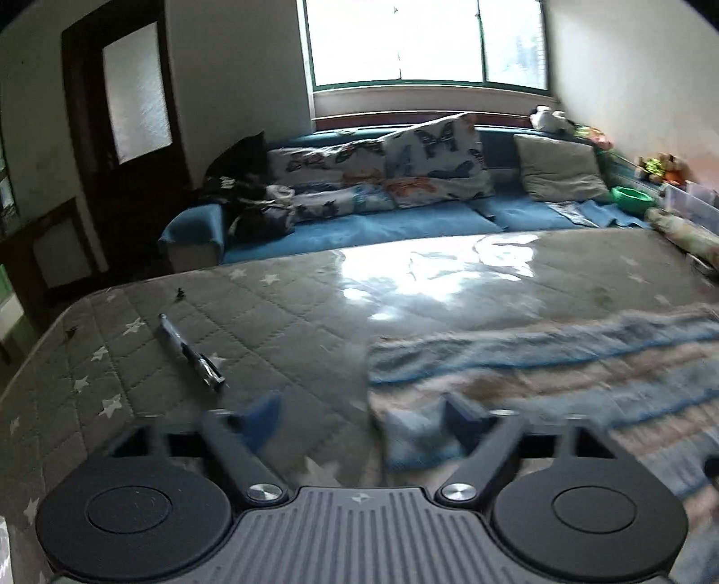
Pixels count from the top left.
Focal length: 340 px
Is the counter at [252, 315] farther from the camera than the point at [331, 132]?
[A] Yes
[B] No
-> B
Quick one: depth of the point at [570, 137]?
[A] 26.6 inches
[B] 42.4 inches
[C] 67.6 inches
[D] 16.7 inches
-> C
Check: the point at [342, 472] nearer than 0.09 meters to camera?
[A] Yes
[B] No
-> B
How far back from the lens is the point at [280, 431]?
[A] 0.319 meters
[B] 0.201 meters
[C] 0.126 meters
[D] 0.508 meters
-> B
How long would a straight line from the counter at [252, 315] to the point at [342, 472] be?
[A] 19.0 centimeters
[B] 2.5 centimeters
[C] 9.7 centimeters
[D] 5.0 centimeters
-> A
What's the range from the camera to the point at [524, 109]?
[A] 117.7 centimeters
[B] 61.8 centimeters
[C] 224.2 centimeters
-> C
